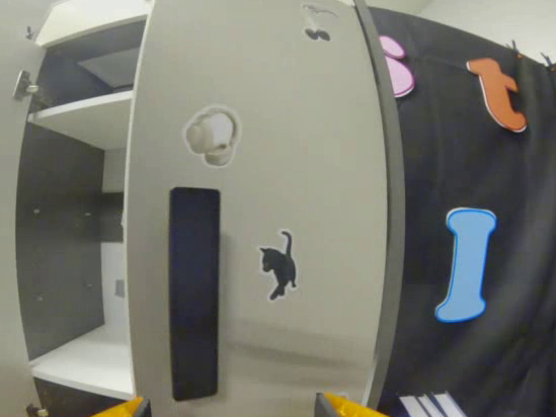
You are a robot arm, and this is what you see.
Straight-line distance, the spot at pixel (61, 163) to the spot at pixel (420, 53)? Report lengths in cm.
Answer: Somewhere around 92.4 centimetres.
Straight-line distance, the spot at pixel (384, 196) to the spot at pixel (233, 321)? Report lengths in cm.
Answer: Somewhere around 19.8 centimetres.
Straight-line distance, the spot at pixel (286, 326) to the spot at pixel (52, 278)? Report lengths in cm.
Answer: Somewhere around 42.4 centimetres.
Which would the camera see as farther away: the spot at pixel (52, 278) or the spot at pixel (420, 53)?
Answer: The spot at pixel (420, 53) lies farther out.
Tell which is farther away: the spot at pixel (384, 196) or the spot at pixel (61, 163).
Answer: The spot at pixel (61, 163) is the more distant one.
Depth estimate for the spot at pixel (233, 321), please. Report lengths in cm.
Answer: Close to 23.6 centimetres.
